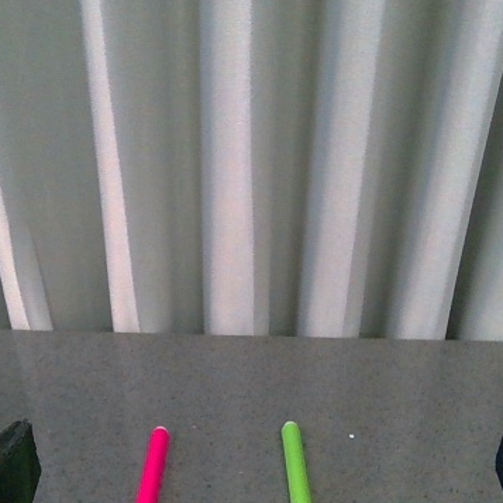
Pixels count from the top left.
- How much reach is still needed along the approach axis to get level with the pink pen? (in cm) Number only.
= 21.8
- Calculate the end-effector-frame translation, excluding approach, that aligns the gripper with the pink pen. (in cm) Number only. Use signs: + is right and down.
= (-5.7, 26.3)
